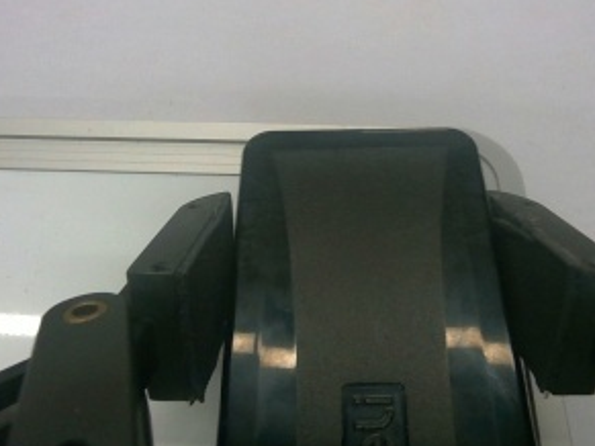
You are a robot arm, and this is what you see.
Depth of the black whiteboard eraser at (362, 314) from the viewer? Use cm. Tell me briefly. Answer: The black whiteboard eraser at (362, 314) is at a depth of 7.6 centimetres.
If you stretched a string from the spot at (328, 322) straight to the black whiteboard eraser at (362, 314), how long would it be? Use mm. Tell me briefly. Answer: Between the spot at (328, 322) and the black whiteboard eraser at (362, 314), the distance is 6 millimetres.
